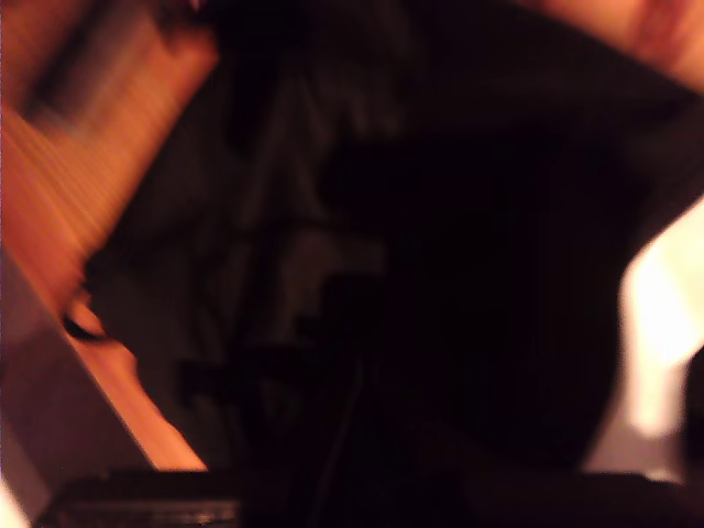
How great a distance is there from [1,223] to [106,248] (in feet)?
0.270

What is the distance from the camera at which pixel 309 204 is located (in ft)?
0.736

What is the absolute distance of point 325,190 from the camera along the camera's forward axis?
223 millimetres

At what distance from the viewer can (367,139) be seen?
0.718 feet

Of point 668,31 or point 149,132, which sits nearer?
point 668,31

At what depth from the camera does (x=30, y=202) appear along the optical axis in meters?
0.294

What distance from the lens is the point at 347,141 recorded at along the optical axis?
22.2 cm

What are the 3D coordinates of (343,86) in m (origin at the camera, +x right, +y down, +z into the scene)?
(-0.007, -0.080, 0.226)

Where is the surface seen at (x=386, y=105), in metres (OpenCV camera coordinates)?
(0.012, -0.069, 0.218)

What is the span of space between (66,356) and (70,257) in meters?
0.055

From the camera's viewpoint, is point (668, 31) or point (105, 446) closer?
point (668, 31)

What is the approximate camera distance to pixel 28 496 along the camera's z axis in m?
0.269

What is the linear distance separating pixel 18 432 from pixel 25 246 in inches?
4.17

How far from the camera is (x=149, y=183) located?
10.30 inches

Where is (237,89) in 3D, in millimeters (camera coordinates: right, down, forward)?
(-59, -85, 244)

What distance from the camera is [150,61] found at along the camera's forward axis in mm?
265

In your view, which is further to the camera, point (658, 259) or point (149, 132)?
point (149, 132)

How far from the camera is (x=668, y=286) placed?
17.4cm

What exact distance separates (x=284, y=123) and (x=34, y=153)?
6.61 inches

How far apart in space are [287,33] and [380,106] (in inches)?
2.41

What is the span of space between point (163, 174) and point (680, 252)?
0.758 ft
